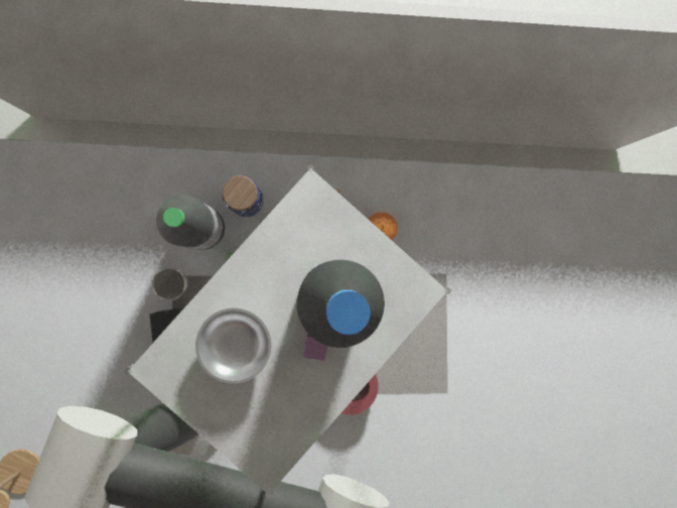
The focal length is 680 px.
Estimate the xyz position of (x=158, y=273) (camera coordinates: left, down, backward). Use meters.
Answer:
(0.348, 0.038, -1.319)

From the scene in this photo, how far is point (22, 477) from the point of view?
4.476 feet

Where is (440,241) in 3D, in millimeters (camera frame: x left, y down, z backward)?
(-214, -26, -1417)

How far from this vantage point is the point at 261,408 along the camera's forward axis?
2.507ft

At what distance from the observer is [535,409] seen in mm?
1419

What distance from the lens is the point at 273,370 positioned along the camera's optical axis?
0.765 m

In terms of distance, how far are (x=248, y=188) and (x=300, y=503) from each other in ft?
1.884

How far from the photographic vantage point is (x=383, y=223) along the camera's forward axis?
1352 millimetres

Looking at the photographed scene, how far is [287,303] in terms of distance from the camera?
0.767 m

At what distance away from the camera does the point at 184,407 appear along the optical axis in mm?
760

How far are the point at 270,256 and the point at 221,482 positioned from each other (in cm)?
35.1

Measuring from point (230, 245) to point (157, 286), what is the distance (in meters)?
0.168

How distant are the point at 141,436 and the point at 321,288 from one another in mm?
568

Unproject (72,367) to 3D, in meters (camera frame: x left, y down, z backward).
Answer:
(0.539, 0.229, -1.380)

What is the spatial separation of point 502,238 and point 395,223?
23.8cm

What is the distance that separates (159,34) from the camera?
50.74 inches

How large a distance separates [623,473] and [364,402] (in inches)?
22.72

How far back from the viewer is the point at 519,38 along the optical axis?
1215 mm
